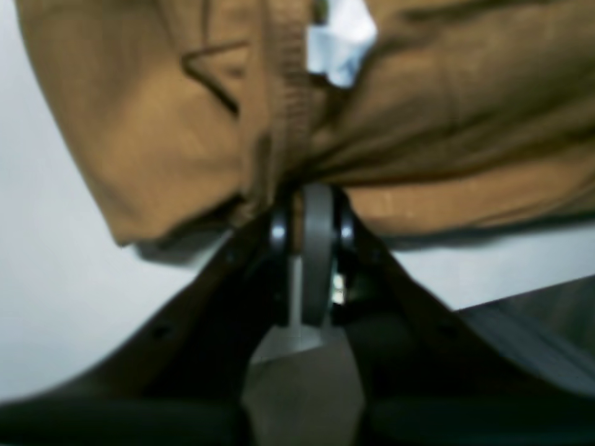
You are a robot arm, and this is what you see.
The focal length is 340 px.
Input: What's the z-distance of the T-shirt seen at 462,124 from the camera?
1. 0.064 metres
2. 0.114 metres
3. 0.036 metres
Output: 2
Input: From the viewpoint of this shot, is the surface at 385,183 under 0.2 metres away?
1. No
2. Yes
Output: 2
Input: From where this photo was taken, how far away is the white label seen at 341,44?
1. 0.146 metres
2. 0.095 metres
Output: 2
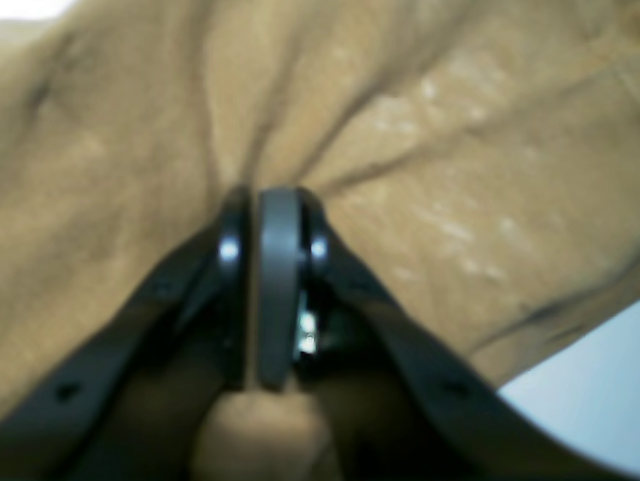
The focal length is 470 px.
Input: What's the z-distance of the surface at 350,383 from the camera?
1. 0.088 metres
2. 0.168 metres
Output: 1
Input: From the viewpoint of this shot, is the surface at 282,325 under 0.14 metres away?
1. Yes
2. No
Output: 1
Input: From where this photo was taken, how far away is the surface at 571,154?
1. 0.182 metres
2. 0.393 metres
3. 0.085 metres
4. 0.846 metres
Output: 1
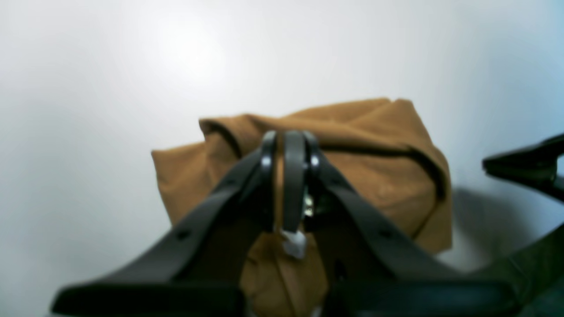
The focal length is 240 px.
Input: What's the z-distance of the surface at 100,74 from the camera?
1. 0.371 metres
2. 0.552 metres
3. 0.167 metres
4. 0.249 metres
Output: 3
Input: From the viewpoint of this shot, is the surface at 359,18 under 0.1 metres away?
1. Yes
2. No
Output: 2
Input: From where this photo was taken, how far away is the surface at 350,71?
1. 0.400 metres
2. 0.223 metres
Output: 2
